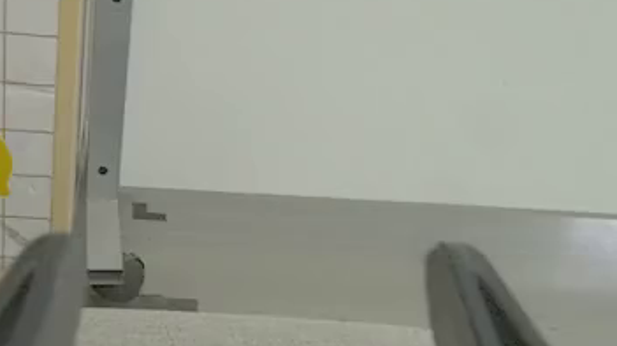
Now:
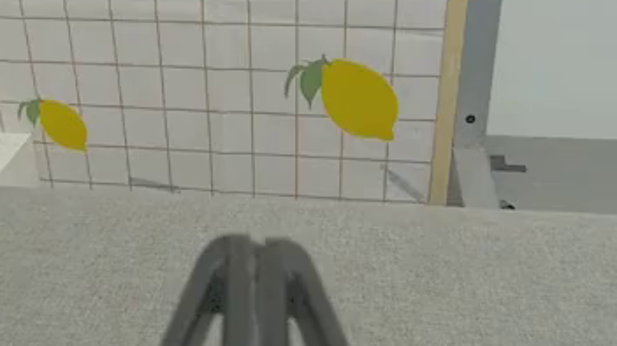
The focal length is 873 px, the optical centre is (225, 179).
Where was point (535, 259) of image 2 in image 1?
out of view
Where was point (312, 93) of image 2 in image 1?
out of view
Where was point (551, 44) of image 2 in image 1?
[173, 100]
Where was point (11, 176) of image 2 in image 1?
out of view
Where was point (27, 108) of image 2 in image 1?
out of view
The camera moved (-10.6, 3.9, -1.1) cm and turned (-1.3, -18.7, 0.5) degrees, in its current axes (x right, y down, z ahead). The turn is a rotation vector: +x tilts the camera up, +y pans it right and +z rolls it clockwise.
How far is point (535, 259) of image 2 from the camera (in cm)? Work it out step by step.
Same point in image 1: out of view, so can't triangulate
Depth: about 38.9 cm
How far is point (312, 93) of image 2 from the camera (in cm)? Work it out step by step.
Same point in image 1: out of view, so can't triangulate
Depth: about 92.4 cm
